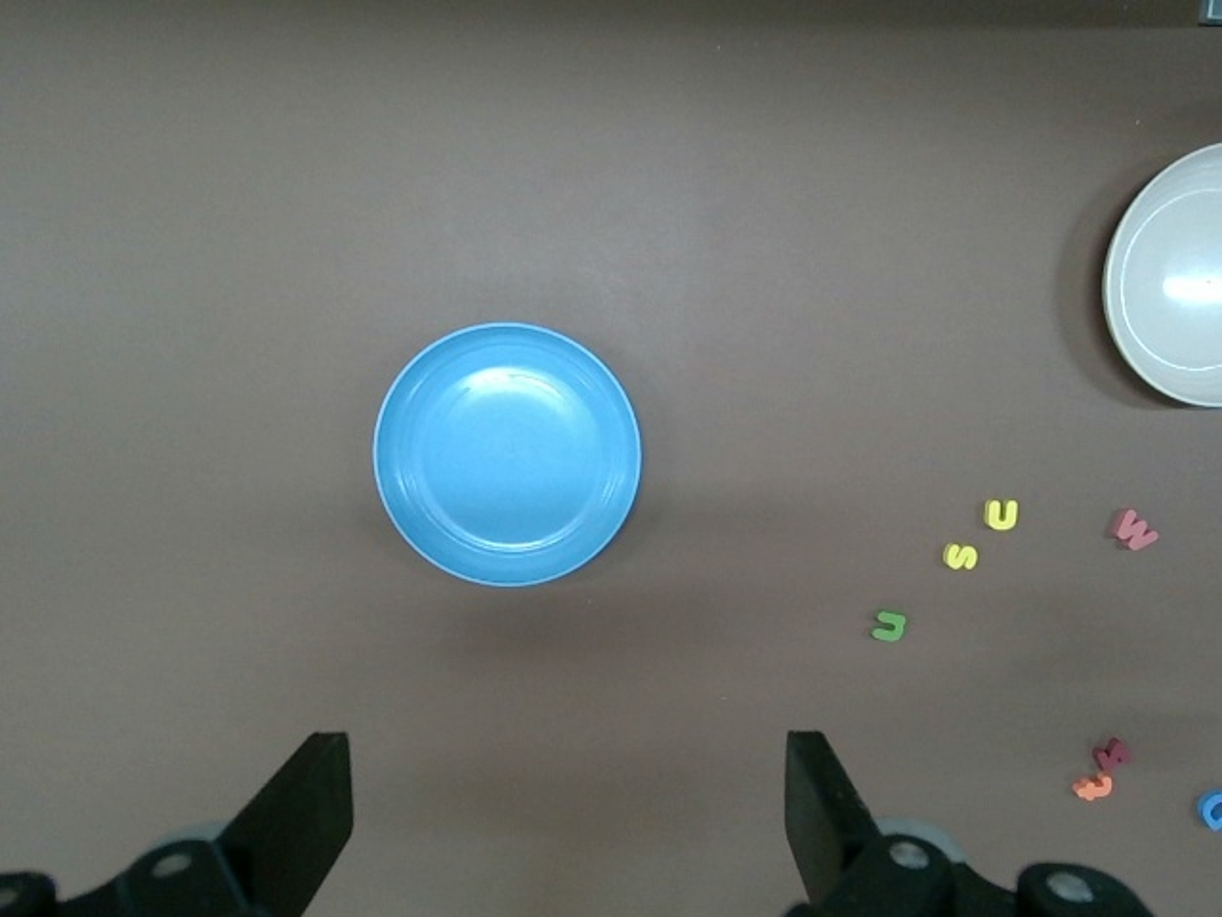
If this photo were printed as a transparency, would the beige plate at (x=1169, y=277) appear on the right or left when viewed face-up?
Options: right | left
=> right
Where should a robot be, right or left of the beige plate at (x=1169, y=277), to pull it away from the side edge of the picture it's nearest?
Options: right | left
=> left
